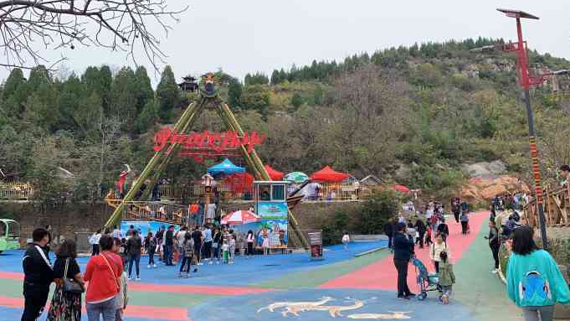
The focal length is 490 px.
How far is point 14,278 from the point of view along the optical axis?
52.9 ft

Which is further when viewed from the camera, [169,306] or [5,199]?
[5,199]

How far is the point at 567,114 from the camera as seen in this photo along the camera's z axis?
3461cm

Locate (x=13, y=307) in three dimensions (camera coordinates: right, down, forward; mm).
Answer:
(-6117, 3304, 11038)

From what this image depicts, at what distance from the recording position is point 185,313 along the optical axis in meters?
10.3

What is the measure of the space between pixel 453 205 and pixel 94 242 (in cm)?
2052

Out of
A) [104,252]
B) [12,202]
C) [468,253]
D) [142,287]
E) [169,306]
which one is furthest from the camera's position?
[12,202]

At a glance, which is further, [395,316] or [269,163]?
[269,163]

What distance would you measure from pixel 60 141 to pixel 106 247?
3780 cm

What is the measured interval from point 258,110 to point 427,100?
2705 cm

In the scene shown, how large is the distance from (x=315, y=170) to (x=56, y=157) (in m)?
20.8

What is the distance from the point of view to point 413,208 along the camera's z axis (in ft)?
104

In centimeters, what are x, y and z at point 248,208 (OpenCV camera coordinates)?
(-232, 301, 3081)

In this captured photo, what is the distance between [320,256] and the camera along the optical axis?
20.6 m

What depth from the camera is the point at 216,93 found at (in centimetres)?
2657

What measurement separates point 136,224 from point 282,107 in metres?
51.7

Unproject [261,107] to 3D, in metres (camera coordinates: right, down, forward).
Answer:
(-3.41, -7.67, 71.15)

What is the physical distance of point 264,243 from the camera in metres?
23.5

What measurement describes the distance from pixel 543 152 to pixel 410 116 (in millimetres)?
26769

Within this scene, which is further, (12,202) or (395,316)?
(12,202)

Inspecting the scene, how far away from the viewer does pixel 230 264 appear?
19.9 meters

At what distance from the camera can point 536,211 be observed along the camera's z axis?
1783cm

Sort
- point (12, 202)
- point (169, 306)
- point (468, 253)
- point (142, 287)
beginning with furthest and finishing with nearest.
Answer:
1. point (12, 202)
2. point (468, 253)
3. point (142, 287)
4. point (169, 306)
